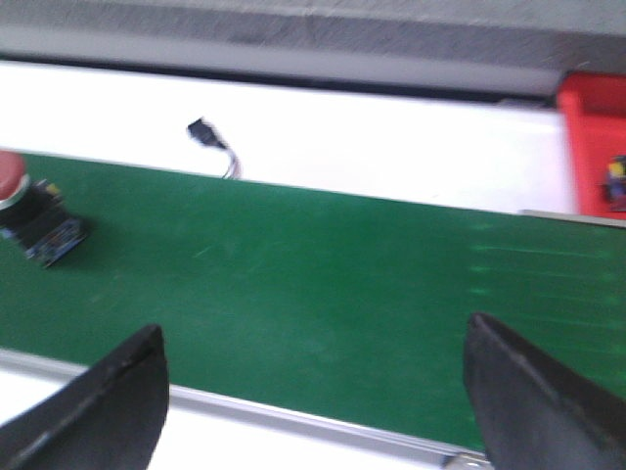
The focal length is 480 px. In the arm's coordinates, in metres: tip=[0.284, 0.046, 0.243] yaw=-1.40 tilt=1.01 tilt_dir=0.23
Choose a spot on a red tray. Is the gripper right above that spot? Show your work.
Red tray: at (592, 141)
Spot straight below the gripper: below the image
Gap right in the image ≈ 0.222 m
Gap up in the image ≈ 0.258 m
Image right, in the arm's axes = (cos(yaw), sin(yaw)) = (cos(-1.40), sin(-1.40)) = (0.170, -0.985)
Image up, in the arm's axes = (-sin(yaw), cos(yaw)) = (0.985, 0.170)
Move = gap right × image right + gap up × image up = 0.222 × (0.170, -0.985) + 0.258 × (0.985, 0.170) = (0.292, -0.175) m
Goal = tip + move = (0.284, 0.046) + (0.292, -0.175) = (0.576, -0.129) m
Length of the move = √(0.292² + (-0.175)²) = 0.340 m
Lined up (within 0.02 m)? 0.340 ≥ 0.02, so no
